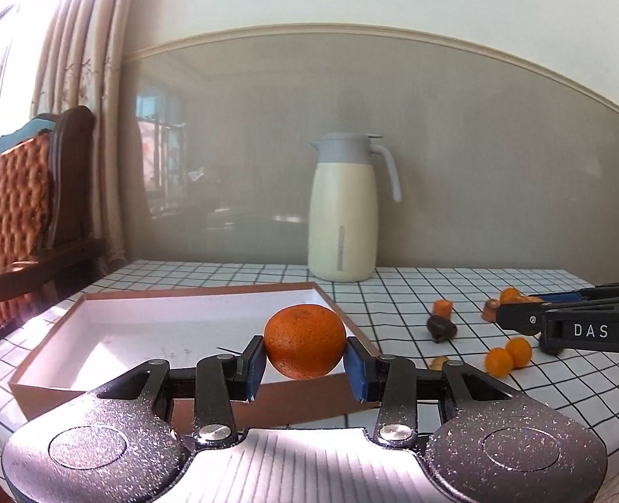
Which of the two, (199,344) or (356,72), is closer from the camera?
(199,344)

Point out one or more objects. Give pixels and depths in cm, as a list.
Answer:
- box (174,327): 36.3 cm

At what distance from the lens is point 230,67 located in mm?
611

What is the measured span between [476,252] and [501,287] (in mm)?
153

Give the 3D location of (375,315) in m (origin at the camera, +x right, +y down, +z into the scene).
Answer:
(0.094, 0.090, 0.426)

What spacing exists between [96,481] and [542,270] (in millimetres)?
888

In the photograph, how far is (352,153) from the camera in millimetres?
521

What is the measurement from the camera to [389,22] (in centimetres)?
57.7

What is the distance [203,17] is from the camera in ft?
1.935

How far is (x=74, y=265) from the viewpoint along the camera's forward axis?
0.539 metres

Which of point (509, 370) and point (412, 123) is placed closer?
point (509, 370)

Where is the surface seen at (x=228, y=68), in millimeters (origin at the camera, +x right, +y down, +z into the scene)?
(-185, -428, 612)

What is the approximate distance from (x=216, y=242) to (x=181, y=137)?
26.8 centimetres

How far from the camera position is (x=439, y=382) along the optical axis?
8.8 cm

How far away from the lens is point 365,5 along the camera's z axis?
57.0 cm

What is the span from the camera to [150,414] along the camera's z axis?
0.198 ft

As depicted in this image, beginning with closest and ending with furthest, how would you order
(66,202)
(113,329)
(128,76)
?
(113,329) < (66,202) < (128,76)
